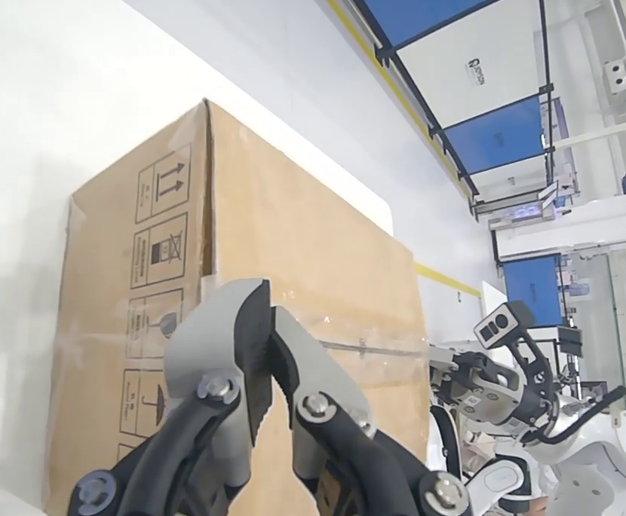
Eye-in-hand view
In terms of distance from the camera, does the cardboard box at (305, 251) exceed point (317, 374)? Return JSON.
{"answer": true}

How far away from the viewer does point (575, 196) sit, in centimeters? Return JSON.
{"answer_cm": 560.7}

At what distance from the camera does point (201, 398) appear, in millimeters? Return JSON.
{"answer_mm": 78}

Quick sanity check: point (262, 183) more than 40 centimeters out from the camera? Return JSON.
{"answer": false}

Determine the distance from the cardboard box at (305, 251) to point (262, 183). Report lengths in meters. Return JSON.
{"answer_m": 0.050}

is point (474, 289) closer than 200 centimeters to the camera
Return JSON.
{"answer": false}

